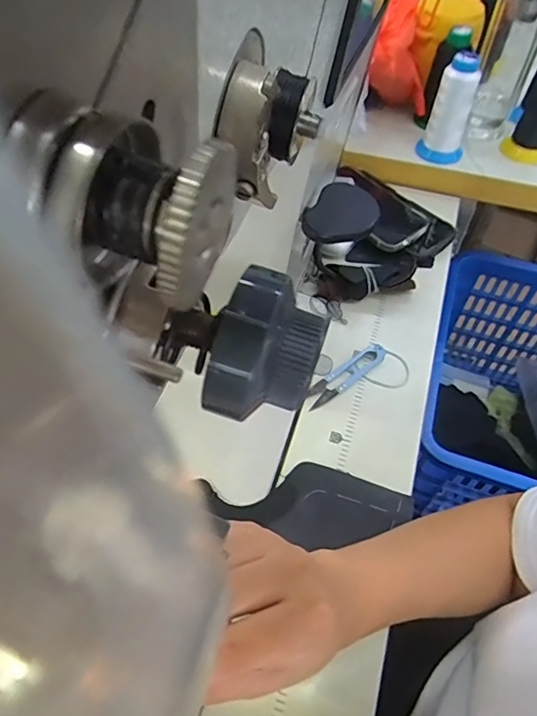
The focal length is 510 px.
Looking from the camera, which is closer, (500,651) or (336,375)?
(500,651)

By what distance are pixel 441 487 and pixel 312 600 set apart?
1.830 feet

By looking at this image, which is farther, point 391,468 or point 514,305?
point 514,305

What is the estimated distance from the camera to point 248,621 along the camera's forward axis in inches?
7.99

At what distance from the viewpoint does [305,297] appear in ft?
1.857

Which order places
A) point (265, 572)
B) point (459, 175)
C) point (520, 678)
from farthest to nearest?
point (459, 175) → point (520, 678) → point (265, 572)

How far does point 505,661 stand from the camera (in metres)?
0.287

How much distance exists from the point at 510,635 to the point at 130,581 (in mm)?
244

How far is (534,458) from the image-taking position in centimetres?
95.7

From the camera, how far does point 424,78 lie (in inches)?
25.74

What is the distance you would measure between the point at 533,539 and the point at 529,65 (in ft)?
2.443

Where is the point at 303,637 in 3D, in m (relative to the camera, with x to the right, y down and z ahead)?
(0.014, 0.111, 0.203)

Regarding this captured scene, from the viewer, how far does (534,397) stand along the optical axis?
87.5 centimetres

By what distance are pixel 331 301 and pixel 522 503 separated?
0.279 meters

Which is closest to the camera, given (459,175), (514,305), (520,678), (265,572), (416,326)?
(265,572)

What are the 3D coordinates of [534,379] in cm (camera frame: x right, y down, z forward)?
(46.9, 3.8, 90.0)

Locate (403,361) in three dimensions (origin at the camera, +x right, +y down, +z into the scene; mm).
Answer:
(138, 4, 519)

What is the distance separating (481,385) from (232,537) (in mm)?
922

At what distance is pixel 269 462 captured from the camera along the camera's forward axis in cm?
45.0

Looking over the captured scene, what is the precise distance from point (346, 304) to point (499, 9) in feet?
1.199

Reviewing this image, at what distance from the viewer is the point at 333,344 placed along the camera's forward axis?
1.759ft

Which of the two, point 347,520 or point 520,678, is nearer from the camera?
point 520,678

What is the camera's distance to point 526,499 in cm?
35.8
